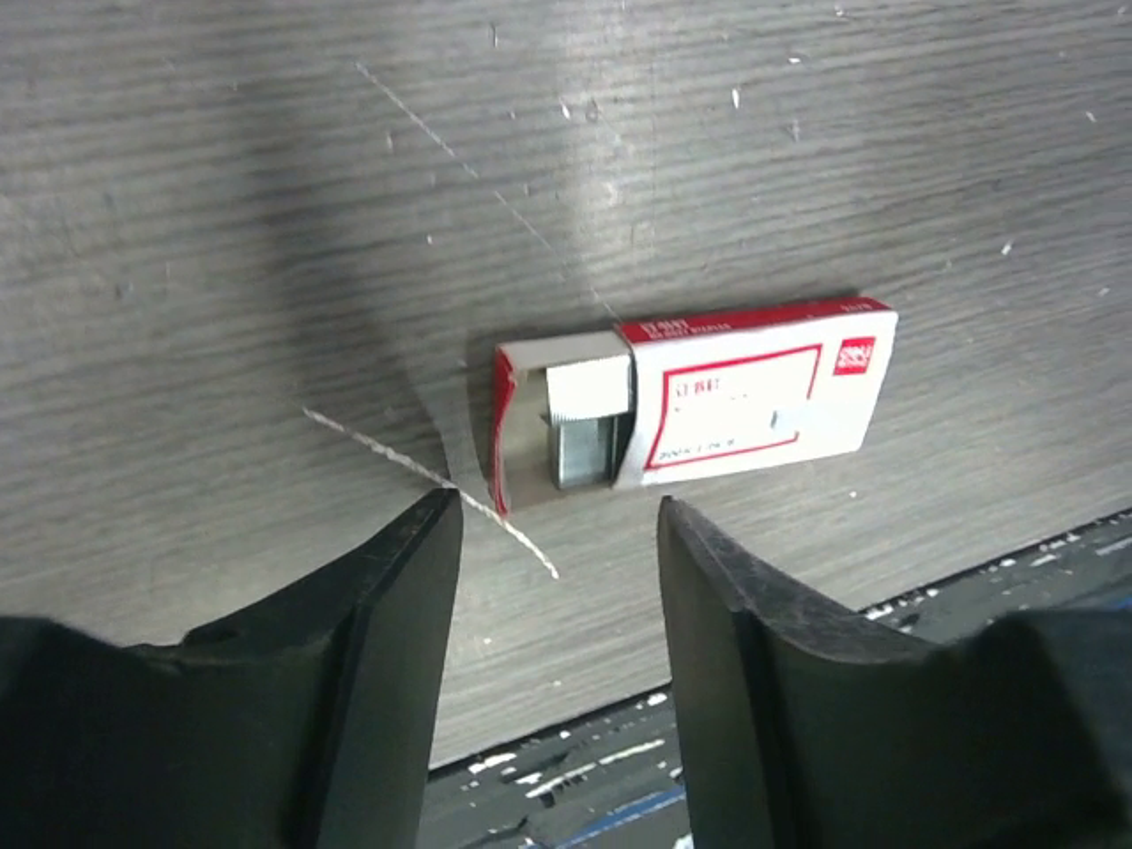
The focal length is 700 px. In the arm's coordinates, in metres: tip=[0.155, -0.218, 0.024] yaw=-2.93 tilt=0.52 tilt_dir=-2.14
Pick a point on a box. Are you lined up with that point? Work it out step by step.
Box: pixel (701, 397)
Where the gripper would land: (544, 488)
Offset right in the image ≈ 0.031 m
Offset up in the image ≈ 0.022 m
Image right, in the arm's axes = (cos(yaw), sin(yaw)) = (cos(-2.93), sin(-2.93)) = (-0.978, -0.210)
Image up, in the arm's axes = (-sin(yaw), cos(yaw)) = (0.210, -0.978)
Move = offset right × image right + offset up × image up = 0.031 × (-0.978, -0.210) + 0.022 × (0.210, -0.978) = (-0.026, -0.028) m
New position = tip + move = (0.155, -0.218) + (-0.026, -0.028) = (0.129, -0.246) m
Length of the move = √((-0.026)² + (-0.028)²) = 0.038 m
Lined up (within 0.02 m)? 0.038 ≥ 0.02, so no
